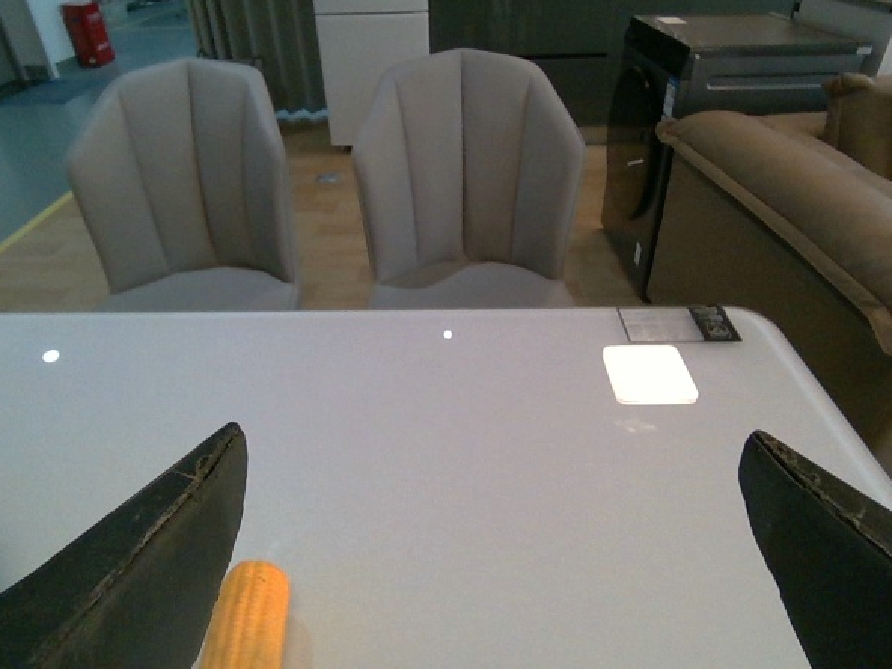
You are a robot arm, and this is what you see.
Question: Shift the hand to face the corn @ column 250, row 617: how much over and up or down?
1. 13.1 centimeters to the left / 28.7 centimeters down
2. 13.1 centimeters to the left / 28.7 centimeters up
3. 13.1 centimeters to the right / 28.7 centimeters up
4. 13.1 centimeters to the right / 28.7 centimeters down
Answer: 1

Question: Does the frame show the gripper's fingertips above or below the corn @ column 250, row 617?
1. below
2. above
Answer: 2

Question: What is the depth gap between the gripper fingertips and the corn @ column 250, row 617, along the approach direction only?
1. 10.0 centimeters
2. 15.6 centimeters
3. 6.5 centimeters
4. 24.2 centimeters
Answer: 2

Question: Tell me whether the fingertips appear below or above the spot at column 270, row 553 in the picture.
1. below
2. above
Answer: 2

